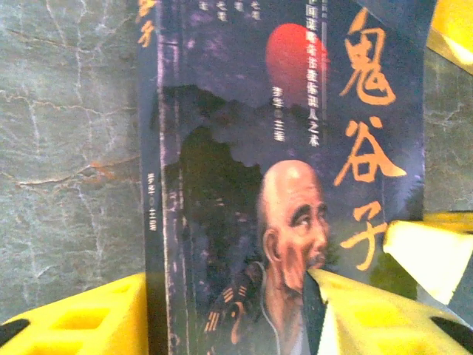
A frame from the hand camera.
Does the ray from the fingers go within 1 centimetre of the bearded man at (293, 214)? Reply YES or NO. NO
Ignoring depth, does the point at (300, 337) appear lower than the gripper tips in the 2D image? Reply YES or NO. YES
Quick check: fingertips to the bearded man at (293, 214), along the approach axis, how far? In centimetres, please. ~3.0 centimetres
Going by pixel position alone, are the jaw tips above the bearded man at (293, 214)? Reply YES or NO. NO
